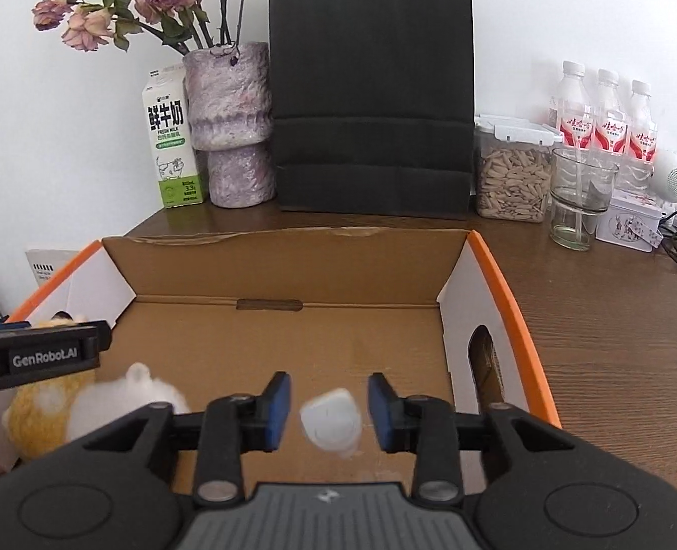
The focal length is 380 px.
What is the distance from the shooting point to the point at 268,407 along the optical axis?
0.313 feet

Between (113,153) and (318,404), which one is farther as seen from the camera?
(113,153)

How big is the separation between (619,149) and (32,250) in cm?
148.3

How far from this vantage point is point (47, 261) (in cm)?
90.8

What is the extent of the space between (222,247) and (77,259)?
13.8cm

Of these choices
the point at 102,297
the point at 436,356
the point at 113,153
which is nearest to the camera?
the point at 436,356

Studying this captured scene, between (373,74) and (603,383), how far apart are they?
40.4 centimetres

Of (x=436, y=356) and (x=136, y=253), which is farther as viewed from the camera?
(x=136, y=253)

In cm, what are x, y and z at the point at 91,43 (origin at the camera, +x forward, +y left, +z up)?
(34.1, 31.9, 31.0)

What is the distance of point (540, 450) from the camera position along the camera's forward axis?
71 millimetres

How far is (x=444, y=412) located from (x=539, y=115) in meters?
0.549

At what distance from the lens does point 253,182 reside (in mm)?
533

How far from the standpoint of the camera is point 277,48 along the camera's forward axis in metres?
0.413

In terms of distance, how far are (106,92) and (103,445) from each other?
2.608 ft

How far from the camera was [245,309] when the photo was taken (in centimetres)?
31.9

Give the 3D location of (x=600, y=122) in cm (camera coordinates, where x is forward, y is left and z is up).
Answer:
(40.8, -37.5, 22.3)

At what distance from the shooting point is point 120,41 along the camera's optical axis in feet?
1.230

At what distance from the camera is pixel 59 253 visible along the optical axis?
87.2 centimetres

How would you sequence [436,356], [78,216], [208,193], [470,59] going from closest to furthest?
[436,356]
[470,59]
[208,193]
[78,216]

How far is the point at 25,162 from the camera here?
734 millimetres

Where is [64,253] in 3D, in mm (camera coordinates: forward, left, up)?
(866, 785, 72)

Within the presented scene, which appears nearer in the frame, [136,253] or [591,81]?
[136,253]

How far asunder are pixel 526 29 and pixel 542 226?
294 mm
